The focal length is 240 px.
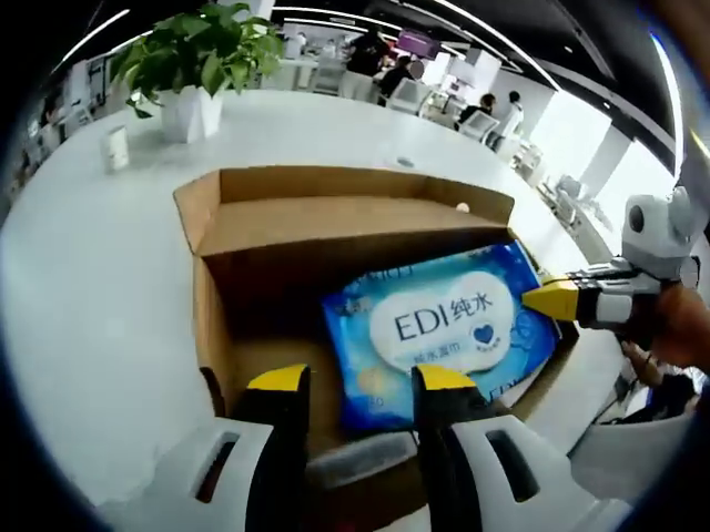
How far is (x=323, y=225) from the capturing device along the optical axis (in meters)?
0.165

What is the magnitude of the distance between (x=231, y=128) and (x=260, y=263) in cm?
47.6

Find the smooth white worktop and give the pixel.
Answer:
[89,278]

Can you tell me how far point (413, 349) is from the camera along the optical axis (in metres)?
0.143

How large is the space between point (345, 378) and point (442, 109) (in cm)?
433.8

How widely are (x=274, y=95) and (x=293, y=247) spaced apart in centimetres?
84.0

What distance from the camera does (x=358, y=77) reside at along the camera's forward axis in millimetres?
2025

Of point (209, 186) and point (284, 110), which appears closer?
point (209, 186)

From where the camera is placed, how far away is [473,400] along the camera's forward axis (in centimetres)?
6.9

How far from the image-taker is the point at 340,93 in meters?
2.261

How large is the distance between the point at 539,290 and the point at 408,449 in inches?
5.87

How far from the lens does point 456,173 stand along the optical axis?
0.529 meters

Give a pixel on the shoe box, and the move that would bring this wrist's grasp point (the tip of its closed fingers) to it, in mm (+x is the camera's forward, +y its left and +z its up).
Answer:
(277,233), offset (19, 52, 71)

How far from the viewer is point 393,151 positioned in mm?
497

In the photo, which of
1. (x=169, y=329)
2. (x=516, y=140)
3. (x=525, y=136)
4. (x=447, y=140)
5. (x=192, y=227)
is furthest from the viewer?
(x=525, y=136)

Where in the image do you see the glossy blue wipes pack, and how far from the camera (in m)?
(438, 333), 0.147 m

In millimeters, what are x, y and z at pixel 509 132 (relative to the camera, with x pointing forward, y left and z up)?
(2668, -2255, 2043)

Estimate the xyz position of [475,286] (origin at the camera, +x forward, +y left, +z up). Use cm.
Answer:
(16.0, -8.3, -1.6)

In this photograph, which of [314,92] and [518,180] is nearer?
[518,180]

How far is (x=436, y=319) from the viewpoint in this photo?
0.152m
